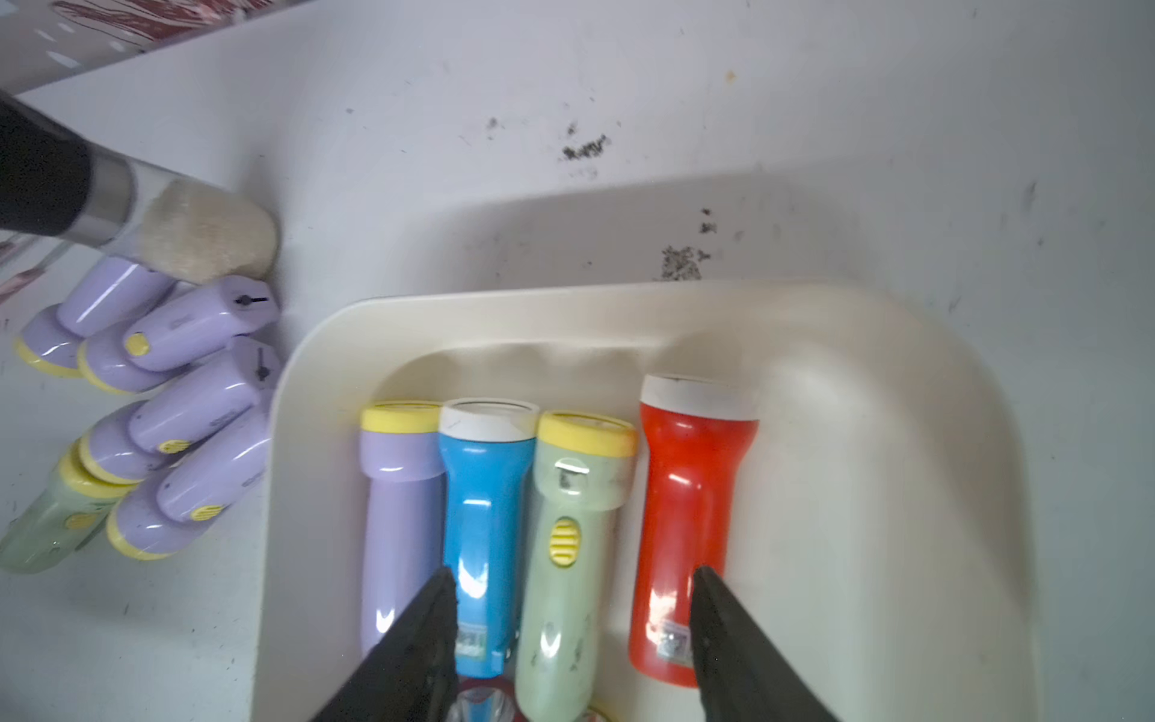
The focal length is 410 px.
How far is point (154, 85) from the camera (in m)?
0.339
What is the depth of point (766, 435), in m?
0.187
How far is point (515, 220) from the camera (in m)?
0.237
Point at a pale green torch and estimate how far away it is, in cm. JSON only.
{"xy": [587, 444], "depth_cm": 16.4}
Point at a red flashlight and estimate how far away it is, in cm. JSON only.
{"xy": [699, 419], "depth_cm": 15.3}
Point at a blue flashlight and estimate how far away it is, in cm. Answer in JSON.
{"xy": [487, 429], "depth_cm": 17.4}
